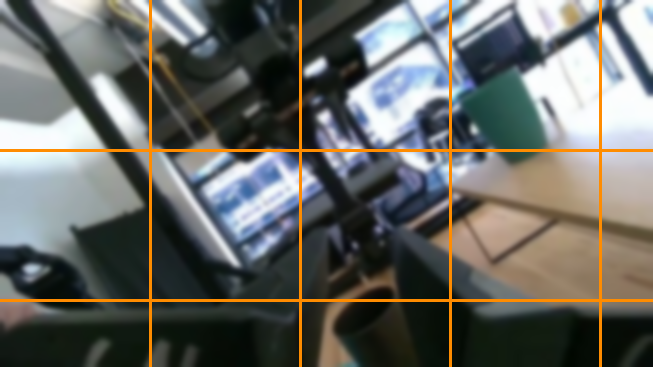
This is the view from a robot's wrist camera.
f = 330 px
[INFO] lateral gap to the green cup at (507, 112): right 7.9 in
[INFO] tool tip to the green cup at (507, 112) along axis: 12.2 in
